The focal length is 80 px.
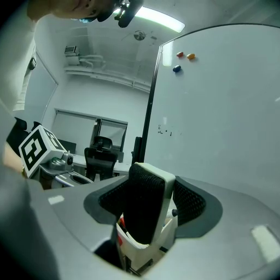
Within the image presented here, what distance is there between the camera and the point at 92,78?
1.950 meters

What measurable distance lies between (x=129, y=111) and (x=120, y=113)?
0.260 metres

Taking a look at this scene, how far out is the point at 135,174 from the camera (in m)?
0.098

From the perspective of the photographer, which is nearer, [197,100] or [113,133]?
[197,100]

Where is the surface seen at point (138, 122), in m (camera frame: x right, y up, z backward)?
(-0.043, 0.484, -2.231)

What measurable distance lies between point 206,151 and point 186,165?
1.90 inches

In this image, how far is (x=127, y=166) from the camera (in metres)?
1.688

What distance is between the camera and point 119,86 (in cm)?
211.2

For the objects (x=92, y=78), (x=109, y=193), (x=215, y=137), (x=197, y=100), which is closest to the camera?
(x=109, y=193)

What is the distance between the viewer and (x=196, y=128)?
0.144m

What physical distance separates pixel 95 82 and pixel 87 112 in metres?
0.908

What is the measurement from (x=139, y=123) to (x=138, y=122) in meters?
0.033

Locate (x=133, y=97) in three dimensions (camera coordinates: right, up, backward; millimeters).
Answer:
(-218, 1196, -2199)

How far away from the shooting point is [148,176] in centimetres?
8.5

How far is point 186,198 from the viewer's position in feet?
0.212

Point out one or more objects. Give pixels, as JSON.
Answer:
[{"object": "eraser", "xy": [144, 205]}, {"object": "box", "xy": [142, 253]}]

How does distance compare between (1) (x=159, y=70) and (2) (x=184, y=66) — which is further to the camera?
(1) (x=159, y=70)

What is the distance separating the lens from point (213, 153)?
0.370ft
